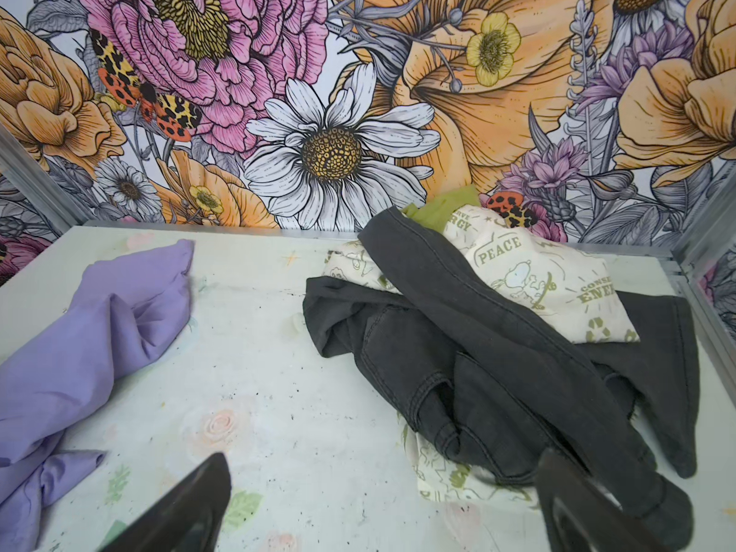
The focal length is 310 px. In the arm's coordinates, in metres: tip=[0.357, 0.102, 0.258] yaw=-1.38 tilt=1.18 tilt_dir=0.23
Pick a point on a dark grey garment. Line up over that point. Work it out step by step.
Dark grey garment: at (490, 384)
Where the gripper would land: (403, 543)
Offset right in the picture ≈ 0.075 m
Offset up in the picture ≈ 0.082 m
Picture right, in the arm's axes = (cos(yaw), sin(yaw)) = (cos(-1.38), sin(-1.38)) = (0.190, -0.982)
Picture up, in the arm's axes = (-sin(yaw), cos(yaw)) = (0.982, 0.190)
Move = offset right × picture right + offset up × picture up = 0.075 × (0.190, -0.982) + 0.082 × (0.982, 0.190) = (0.095, -0.058) m
Target = tip + move = (0.357, 0.102) + (0.095, -0.058) = (0.452, 0.044) m
Length of the move = √(0.095² + (-0.058)²) = 0.111 m
Already lined up (within 0.02 m)? 0.111 ≥ 0.02, so no
